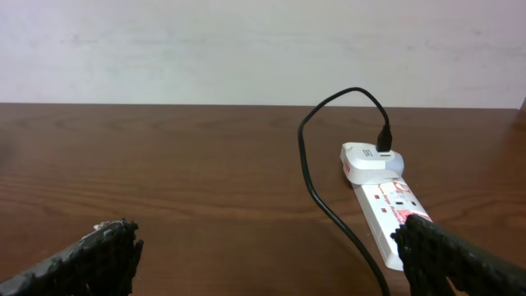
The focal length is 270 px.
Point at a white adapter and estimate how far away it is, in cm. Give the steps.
Pixel: (373, 168)
Opposite edges: (363, 211), (410, 190)
Size in the image = √((410 − 363)² + (211 − 190)²) = 51 px
Actual size ≈ 6.6 cm
Depth = focal length × actual size ÷ size in the image = 270 × 6.6 ÷ 51 = 34.9 cm
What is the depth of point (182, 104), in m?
0.628
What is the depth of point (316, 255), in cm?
28.1
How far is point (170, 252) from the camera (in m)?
0.286
